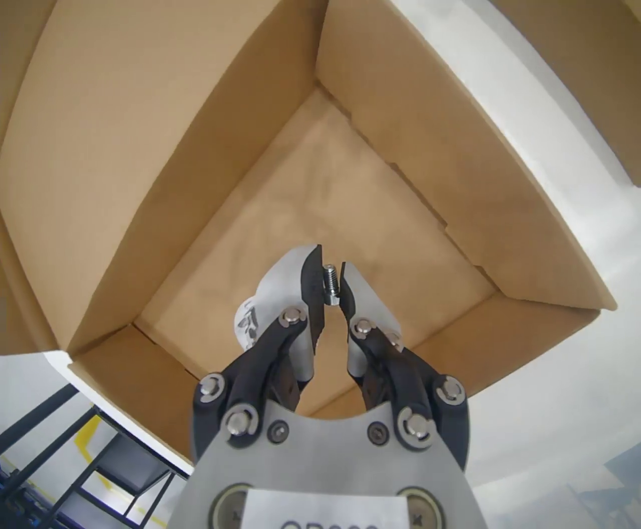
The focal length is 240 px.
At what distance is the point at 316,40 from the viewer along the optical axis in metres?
0.13

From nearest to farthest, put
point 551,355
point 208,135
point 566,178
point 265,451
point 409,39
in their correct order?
1. point 265,451
2. point 409,39
3. point 208,135
4. point 566,178
5. point 551,355

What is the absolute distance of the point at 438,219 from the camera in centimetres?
17.8

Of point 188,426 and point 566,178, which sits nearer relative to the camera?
point 566,178

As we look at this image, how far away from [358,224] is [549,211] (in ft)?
0.37

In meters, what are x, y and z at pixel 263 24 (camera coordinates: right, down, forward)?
(-0.023, -0.106, 0.099)

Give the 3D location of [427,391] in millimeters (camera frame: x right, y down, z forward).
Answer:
(35, 39, 74)

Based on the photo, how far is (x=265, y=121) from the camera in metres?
0.15

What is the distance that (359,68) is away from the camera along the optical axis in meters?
0.13

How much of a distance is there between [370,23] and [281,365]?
14.6 cm

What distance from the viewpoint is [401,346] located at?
0.288ft

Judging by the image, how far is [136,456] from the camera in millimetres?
1290

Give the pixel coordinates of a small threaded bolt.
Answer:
[331, 287]

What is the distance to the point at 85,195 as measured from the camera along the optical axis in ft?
0.49

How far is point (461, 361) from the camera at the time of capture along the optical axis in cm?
16.6

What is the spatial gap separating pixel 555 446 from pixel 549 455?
0.01 metres

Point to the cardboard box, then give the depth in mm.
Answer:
(381,166), 172 mm

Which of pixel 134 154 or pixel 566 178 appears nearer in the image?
pixel 134 154

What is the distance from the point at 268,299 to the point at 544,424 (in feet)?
1.04
